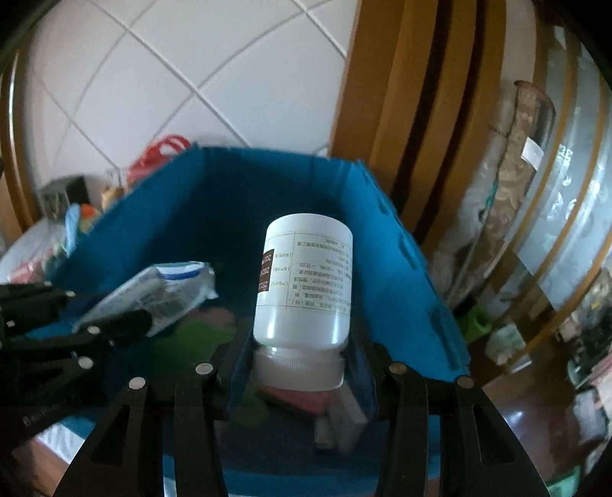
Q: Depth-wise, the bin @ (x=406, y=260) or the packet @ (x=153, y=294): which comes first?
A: packet
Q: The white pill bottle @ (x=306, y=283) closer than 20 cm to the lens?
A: yes
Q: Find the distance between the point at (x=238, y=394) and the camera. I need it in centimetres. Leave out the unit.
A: 7.6
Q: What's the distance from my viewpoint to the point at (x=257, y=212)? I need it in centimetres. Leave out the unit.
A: 57.4
